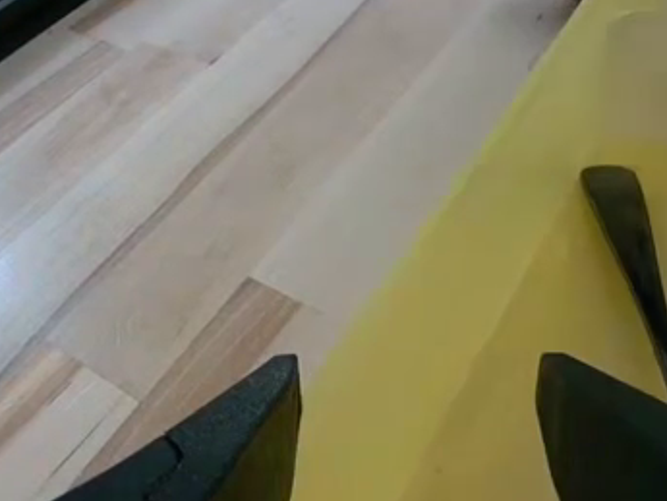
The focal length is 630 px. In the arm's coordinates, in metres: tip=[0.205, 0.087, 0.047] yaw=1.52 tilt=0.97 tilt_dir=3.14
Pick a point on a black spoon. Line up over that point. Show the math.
Black spoon: at (609, 180)
Spot straight below the gripper: (422, 494)
Error right in the picture ≈ 0.072 m
Error up in the picture ≈ 0.106 m
Picture right, in the arm's axes = (cos(yaw), sin(yaw)) = (cos(1.52), sin(1.52)) = (0.051, 0.999)
Picture up, in the arm's axes = (-sin(yaw), cos(yaw)) = (-0.999, 0.051)
Move = error right × picture right + error up × picture up = 0.072 × (0.051, 0.999) + 0.106 × (-0.999, 0.051) = (-0.102, 0.077) m
Target = tip + move = (0.205, 0.087) + (-0.102, 0.077) = (0.103, 0.164) m
Length of the move = √((-0.102)² + 0.077²) = 0.128 m
Lined up to begin with (within 0.02 m)? 0.128 ≥ 0.02, so no
